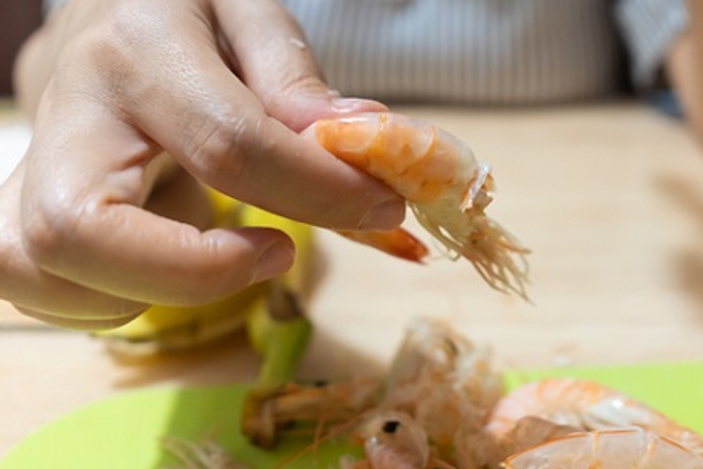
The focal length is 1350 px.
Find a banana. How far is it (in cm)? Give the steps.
Position in the image: (226, 309)
Opposite edges: (129, 355), (310, 242)
Span in the image = √((310 - 129)² + (355 - 242)²) = 213 px
True span ≈ 6.9 cm
Distance = focal length × true span / span in the image = 1350 × 6.9 / 213 = 43.7 cm
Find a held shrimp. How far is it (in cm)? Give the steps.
Position in the image: (432, 188)
Opposite edges: (347, 116), (528, 273)
Span in the image = √((528 - 347)² + (273 - 116)²) = 240 px
True span ≈ 6.1 cm
Distance = focal length × true span / span in the image = 1350 × 6.1 / 240 = 34.3 cm
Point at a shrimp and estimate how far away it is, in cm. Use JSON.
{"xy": [591, 412], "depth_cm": 38.1}
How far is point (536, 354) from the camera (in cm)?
43.6
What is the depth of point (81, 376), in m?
0.426
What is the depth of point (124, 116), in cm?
33.2
